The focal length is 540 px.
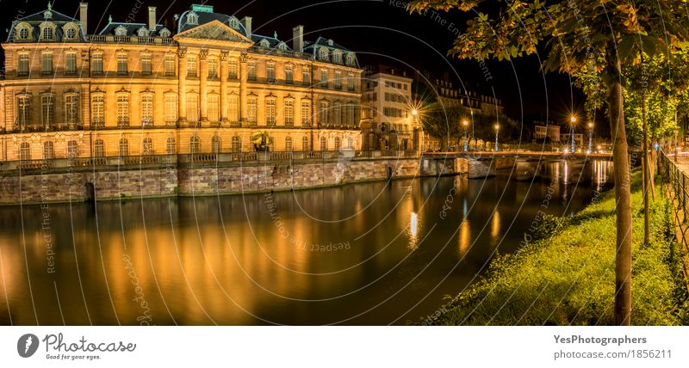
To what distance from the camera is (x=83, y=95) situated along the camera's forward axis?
49.2 meters

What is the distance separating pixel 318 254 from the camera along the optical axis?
26.2 meters

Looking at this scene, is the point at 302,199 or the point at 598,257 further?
the point at 302,199

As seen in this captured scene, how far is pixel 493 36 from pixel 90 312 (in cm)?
1555

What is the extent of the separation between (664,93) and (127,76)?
45.7 m

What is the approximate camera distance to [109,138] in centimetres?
5028

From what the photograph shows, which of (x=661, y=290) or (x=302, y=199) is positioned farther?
(x=302, y=199)

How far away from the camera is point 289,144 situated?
2388 inches

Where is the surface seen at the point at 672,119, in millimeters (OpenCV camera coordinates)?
(11479, -2278, 18812)

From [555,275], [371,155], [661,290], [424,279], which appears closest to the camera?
[661,290]

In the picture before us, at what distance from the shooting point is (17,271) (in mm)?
22906

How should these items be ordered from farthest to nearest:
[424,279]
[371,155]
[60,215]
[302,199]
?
1. [371,155]
2. [302,199]
3. [60,215]
4. [424,279]

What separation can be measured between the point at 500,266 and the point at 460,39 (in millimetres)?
13686

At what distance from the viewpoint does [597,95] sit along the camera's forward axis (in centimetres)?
1633

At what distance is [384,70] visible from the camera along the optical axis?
257 ft

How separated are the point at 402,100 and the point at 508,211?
4189cm

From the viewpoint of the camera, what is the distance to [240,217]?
123 ft

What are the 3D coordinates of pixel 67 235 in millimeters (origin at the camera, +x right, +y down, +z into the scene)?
(-15942, 2950, 30922)

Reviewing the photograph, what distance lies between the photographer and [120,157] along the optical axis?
43.3m

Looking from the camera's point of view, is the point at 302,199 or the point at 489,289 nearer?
the point at 489,289

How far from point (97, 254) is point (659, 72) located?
24979 millimetres

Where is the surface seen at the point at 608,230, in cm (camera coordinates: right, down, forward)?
(960, 168, 1953)

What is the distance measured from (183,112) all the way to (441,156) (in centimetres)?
3367
